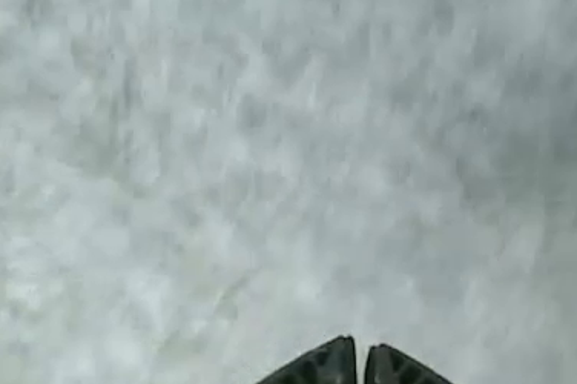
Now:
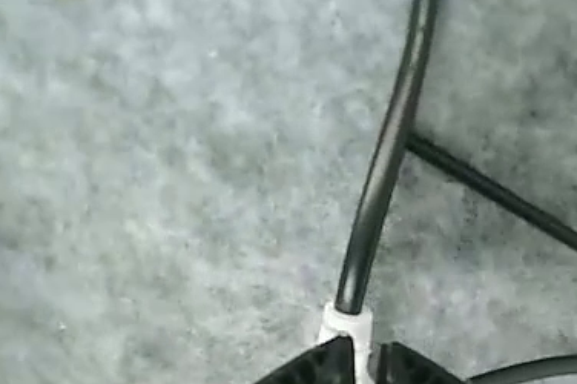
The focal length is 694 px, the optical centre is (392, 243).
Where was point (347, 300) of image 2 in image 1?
out of view
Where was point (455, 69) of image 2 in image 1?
out of view
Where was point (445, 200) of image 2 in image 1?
out of view
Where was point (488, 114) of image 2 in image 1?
out of view
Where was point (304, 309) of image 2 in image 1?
out of view
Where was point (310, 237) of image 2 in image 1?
out of view
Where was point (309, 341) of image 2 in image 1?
out of view
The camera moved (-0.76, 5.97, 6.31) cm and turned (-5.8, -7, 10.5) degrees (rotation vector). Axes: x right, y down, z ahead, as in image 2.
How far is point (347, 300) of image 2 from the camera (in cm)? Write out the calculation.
Same point in image 1: out of view, so can't triangulate
Estimated depth ≈ 14.4 cm
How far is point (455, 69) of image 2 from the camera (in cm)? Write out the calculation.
Same point in image 1: out of view, so can't triangulate
Estimated depth ≈ 13.2 cm
